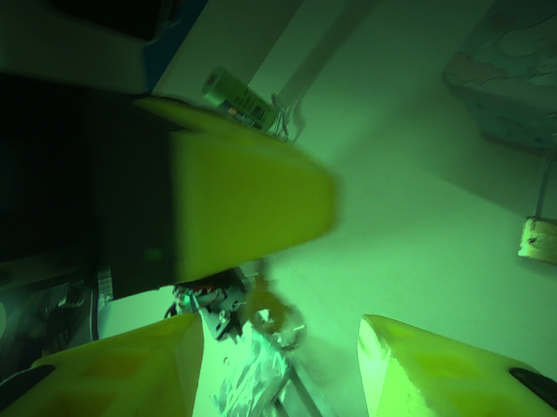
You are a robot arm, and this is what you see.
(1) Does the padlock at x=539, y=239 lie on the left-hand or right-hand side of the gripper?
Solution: Right.
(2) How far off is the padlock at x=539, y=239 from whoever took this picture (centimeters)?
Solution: 20.8 centimetres.
